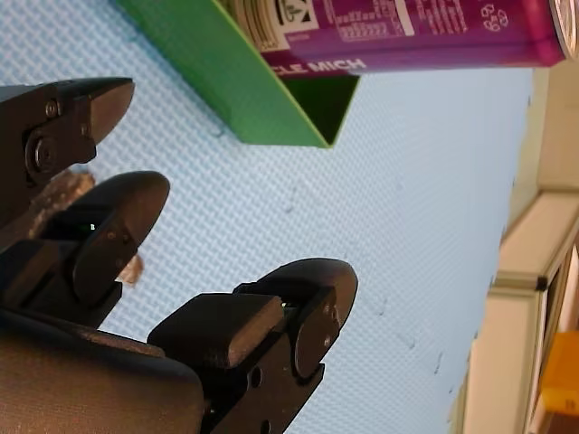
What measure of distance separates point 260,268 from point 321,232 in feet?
0.14

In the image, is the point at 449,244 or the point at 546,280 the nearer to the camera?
the point at 449,244

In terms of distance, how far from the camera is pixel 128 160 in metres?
0.22

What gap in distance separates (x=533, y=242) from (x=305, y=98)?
101.5 centimetres

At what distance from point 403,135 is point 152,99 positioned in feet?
0.57

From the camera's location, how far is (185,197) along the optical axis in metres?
0.24

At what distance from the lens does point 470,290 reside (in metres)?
0.44

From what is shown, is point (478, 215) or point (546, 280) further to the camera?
point (546, 280)

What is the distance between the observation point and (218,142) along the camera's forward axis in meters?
0.25

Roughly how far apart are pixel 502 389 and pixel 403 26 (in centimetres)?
107.2

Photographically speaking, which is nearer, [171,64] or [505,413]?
[171,64]

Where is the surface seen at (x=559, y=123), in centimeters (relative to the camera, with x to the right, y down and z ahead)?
(68.4, -15.0, 132.4)

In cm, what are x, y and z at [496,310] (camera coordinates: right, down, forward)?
(41.7, 21.5, 106.0)

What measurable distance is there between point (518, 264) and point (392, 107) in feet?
2.80

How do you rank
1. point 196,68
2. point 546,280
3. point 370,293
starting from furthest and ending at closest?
point 546,280 > point 370,293 > point 196,68

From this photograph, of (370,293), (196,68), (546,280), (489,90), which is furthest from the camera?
(546,280)

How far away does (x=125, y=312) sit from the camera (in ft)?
0.75

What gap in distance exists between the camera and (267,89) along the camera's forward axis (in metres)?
0.22

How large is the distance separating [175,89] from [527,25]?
0.428 feet

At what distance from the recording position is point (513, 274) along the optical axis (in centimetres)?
105.8

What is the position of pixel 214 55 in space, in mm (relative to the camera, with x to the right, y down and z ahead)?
(-14, -45, 216)

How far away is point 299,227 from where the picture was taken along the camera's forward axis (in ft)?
0.96

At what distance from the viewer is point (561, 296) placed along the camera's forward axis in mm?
1099
